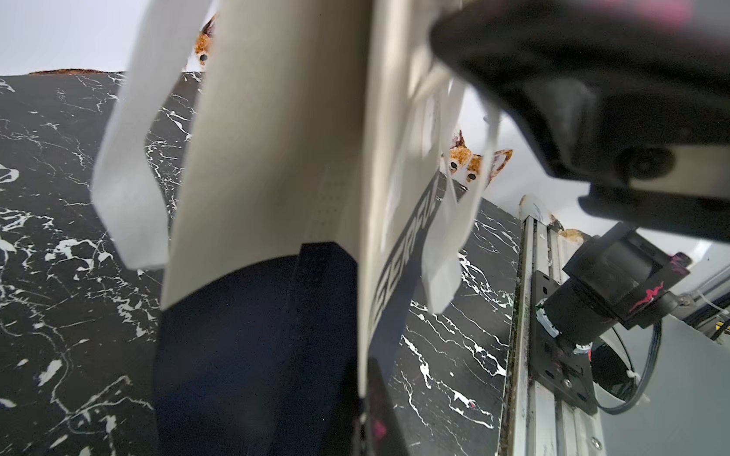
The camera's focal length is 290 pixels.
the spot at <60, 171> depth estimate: 29 centimeters.
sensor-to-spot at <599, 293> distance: 32 centimeters.
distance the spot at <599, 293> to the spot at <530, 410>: 14 centimeters.
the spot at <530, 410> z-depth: 30 centimeters.
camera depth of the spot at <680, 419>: 37 centimeters.
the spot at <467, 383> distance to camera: 30 centimeters.
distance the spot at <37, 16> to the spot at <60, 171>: 27 centimeters.
